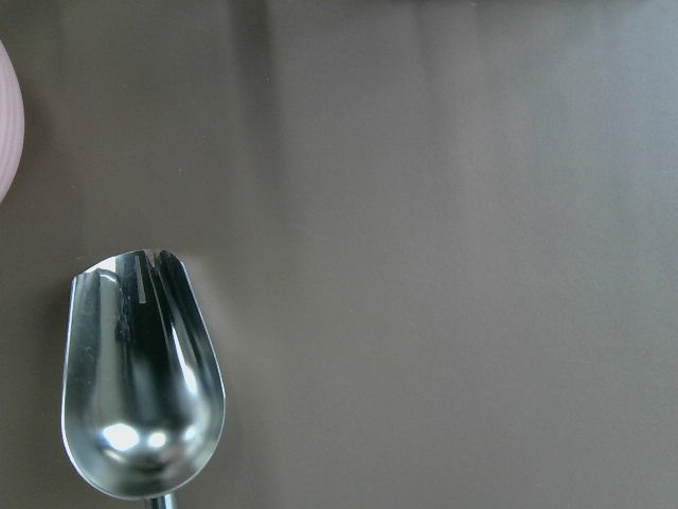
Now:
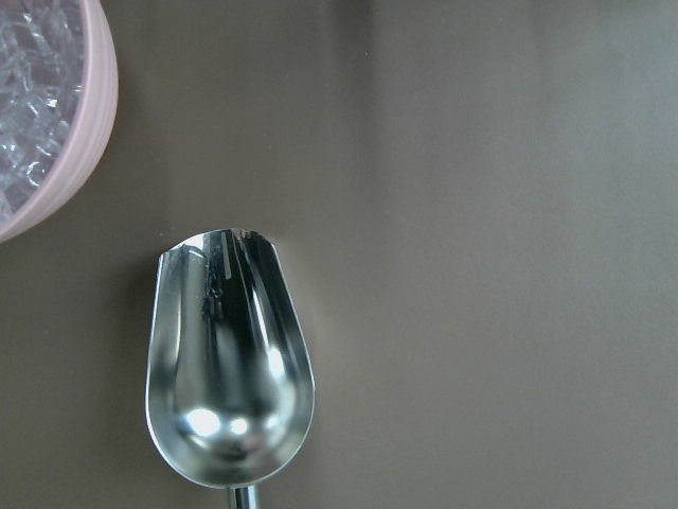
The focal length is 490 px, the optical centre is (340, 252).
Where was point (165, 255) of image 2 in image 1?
[79, 277]
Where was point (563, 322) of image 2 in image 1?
[464, 322]
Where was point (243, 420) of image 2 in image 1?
[161, 434]
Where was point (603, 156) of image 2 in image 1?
[491, 166]
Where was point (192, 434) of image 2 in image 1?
[109, 449]
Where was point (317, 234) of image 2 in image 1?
[229, 251]
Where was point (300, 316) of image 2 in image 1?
[217, 330]
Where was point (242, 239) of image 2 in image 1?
[155, 260]
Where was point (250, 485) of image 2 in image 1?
[166, 494]
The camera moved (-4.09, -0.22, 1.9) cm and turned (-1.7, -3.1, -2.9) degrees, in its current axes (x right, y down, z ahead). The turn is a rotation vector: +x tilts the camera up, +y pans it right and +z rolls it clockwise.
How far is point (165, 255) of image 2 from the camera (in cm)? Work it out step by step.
Match in image 1: (79, 277)
Lens distortion: small
With the camera's turn undone = (79, 277) rotated by (1.7, 3.1, 2.9) degrees = (112, 250)
Parallax in x = 112 - 165 = -53 px
Pixels from centre = 112 - 340 = -228 px
Depth = (focal length · move right - pixels from centre · move ahead) / parallax = (490 · (-4.09) - (-228) · 1.9) / (-53) = (-2004.1 - (-433.2)) / (-53) = -1570.9 / (-53) = 29.6 cm
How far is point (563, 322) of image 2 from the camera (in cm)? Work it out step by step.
Match in image 1: (464, 322)
Lens distortion: small
With the camera's turn undone = (464, 322) rotated by (1.7, 3.1, 2.9) degrees = (489, 315)
Parallax in x = 489 - 563 = -74 px
Pixels from centre = 489 - 340 = 149 px
Depth = (focal length · move right - pixels from centre · move ahead) / parallax = (490 · (-4.09) - 149 · 1.9) / (-74) = (-2004.1 - 283.1) / (-74) = -2287.2 / (-74) = 30.9 cm
